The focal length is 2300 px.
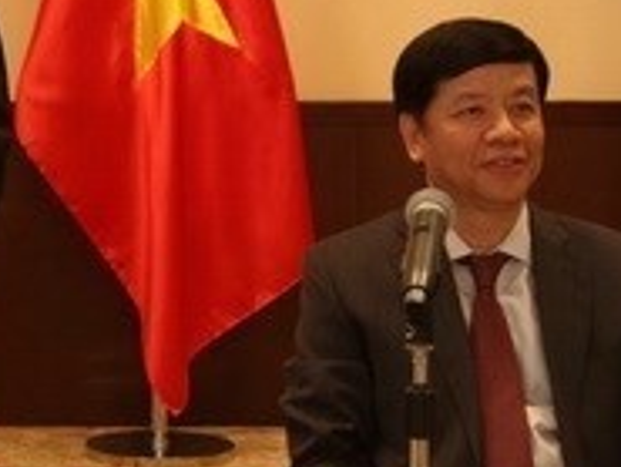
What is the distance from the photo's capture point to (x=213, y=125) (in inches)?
228

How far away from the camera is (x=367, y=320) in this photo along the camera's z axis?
3.28 metres

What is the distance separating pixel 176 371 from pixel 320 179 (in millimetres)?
781

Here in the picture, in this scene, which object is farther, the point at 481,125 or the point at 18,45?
the point at 18,45

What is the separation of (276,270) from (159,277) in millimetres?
320

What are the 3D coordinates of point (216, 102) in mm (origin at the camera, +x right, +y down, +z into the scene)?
(-235, -329, 5790)

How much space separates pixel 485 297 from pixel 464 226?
114mm

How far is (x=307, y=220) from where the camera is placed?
5865 mm

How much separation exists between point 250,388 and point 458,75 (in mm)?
2940

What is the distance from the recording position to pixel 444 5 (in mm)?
6266

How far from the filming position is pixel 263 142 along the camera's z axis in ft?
19.1

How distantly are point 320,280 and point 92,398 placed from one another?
9.69 ft

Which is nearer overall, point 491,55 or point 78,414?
point 491,55

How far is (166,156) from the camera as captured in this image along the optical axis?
5.69 meters

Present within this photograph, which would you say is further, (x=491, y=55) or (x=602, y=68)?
(x=602, y=68)

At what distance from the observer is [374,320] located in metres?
3.28

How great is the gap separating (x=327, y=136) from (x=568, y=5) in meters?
0.75

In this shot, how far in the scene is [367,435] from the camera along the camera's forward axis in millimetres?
3290

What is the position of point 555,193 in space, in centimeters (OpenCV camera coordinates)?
(66, -11, 630)

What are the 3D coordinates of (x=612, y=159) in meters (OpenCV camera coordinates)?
(0.81, -0.20, 6.30)

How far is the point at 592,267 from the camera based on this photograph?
337cm
